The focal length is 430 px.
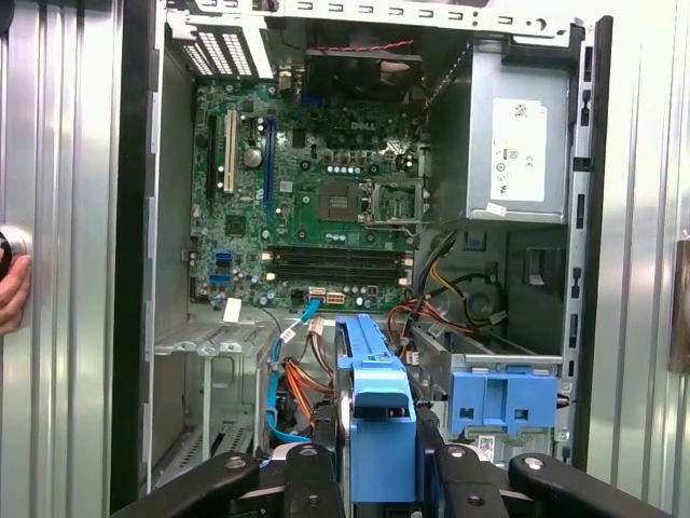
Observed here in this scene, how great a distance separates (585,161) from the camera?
327 millimetres

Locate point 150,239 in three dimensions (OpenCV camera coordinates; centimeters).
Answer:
(-14.3, -1.8, 31.2)

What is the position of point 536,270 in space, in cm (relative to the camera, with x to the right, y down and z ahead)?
(15.4, 0.5, 34.2)

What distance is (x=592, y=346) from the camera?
0.323 meters

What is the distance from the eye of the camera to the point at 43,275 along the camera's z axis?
476 mm

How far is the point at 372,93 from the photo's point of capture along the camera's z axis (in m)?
0.400

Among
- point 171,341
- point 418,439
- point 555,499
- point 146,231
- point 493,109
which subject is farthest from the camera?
point 171,341

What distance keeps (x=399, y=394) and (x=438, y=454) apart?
0.025 metres

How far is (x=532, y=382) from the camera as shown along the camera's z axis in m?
0.322

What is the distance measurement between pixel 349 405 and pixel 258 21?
0.325 meters

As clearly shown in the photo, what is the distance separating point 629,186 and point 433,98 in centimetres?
26.1

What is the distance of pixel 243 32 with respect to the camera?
36.3cm

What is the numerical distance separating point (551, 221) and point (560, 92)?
4.00 inches

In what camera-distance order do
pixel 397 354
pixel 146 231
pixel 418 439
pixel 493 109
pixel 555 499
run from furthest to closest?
pixel 397 354 > pixel 493 109 > pixel 146 231 > pixel 418 439 > pixel 555 499

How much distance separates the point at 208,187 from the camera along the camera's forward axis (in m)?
0.454

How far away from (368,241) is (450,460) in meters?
0.370

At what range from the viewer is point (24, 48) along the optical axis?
470 millimetres

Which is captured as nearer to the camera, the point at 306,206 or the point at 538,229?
the point at 538,229

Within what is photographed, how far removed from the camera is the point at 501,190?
1.086ft

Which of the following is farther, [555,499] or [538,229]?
[538,229]

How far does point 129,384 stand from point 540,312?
0.343 meters

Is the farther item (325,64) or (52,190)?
(52,190)

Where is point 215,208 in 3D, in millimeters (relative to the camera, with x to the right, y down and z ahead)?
(-140, -60, 462)
